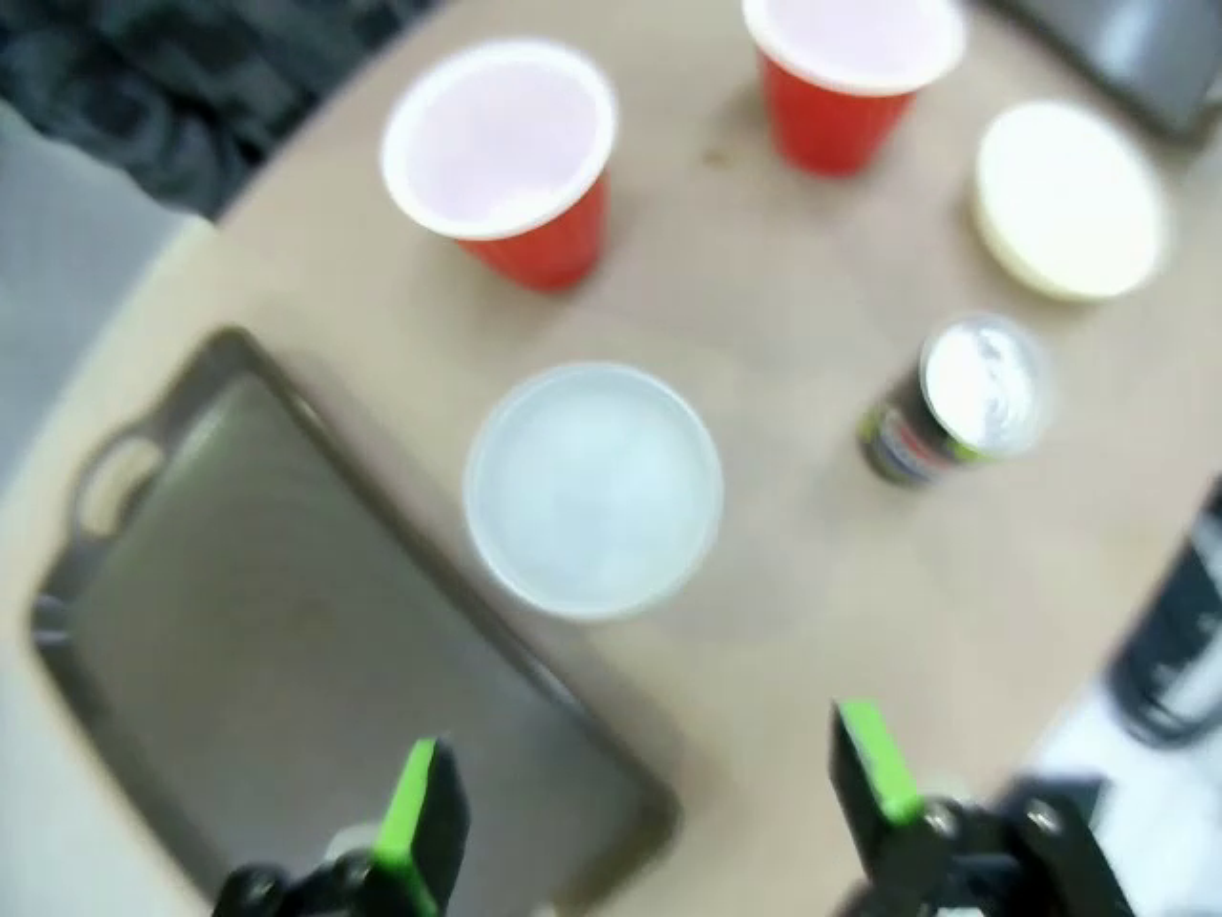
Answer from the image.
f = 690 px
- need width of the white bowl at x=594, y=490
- The white bowl at x=594, y=490 has a width of 115 millimetres.
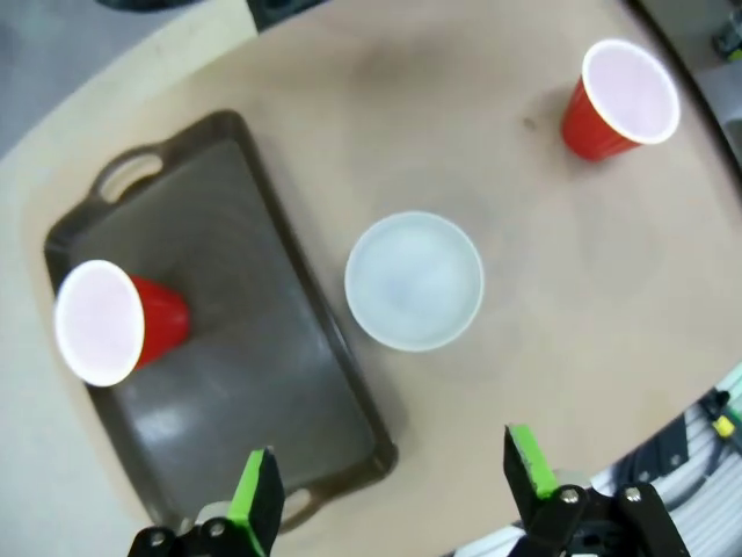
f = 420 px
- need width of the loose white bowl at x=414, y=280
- The loose white bowl at x=414, y=280 has a width of 113 millimetres.
